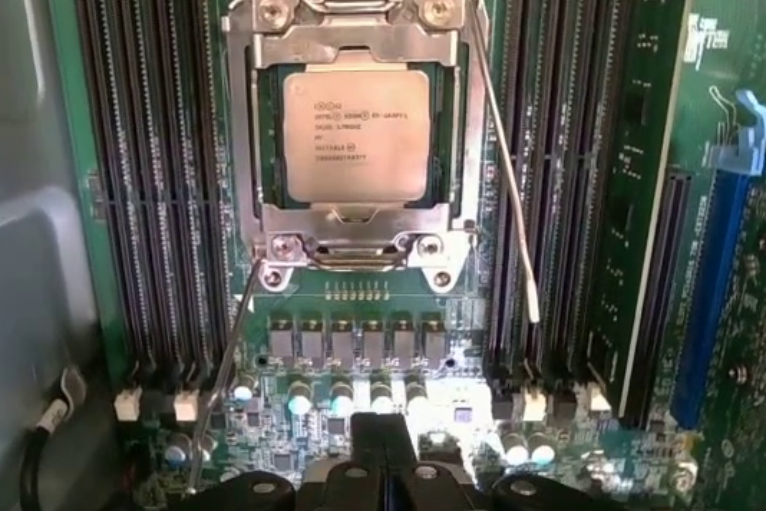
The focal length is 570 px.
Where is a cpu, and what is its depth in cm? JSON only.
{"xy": [355, 131], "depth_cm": 16.6}
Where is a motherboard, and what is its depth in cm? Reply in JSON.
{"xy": [352, 349], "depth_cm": 19.1}
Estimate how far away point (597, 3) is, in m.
0.156
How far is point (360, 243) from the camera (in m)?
0.179
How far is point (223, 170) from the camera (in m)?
0.180
